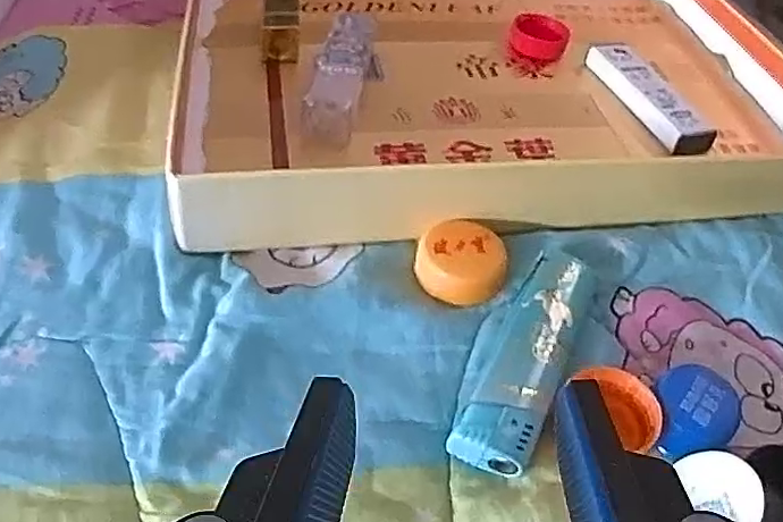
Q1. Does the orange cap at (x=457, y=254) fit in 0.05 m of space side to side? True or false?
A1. True

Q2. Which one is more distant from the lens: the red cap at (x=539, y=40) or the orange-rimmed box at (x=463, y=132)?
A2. The red cap

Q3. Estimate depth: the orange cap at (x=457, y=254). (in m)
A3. 0.228 m

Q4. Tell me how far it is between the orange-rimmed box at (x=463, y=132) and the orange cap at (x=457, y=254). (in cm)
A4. 8.3 cm

